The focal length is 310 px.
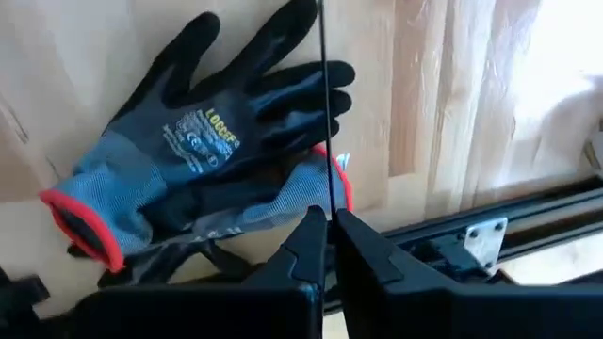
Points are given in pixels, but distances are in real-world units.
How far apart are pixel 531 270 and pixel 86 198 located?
500 mm

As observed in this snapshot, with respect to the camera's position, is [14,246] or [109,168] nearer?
[109,168]

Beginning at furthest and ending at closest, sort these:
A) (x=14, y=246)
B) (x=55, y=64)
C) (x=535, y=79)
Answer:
1. (x=535, y=79)
2. (x=14, y=246)
3. (x=55, y=64)

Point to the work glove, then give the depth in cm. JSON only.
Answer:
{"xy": [203, 150], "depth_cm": 20.9}

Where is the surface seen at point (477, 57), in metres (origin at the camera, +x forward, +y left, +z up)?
(0.258, -0.149, 0.096)

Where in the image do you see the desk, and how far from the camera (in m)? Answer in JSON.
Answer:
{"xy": [444, 85], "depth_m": 0.261}

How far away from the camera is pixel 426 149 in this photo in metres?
0.28

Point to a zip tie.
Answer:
[327, 104]

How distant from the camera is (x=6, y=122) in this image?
0.625 ft

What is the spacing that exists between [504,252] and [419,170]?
0.544 feet

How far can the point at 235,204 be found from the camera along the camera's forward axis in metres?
0.20

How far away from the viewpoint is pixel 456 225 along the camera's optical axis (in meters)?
0.31

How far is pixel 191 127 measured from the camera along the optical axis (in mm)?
206

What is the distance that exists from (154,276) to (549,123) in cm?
40.5

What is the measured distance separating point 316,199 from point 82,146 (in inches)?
6.45

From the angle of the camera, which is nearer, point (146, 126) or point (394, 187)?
point (146, 126)

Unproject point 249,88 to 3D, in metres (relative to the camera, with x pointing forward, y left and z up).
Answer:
(0.203, 0.035, 0.054)

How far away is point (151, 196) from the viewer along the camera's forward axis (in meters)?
0.20

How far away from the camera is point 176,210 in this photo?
18.1cm

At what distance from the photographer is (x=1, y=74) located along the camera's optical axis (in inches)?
7.08
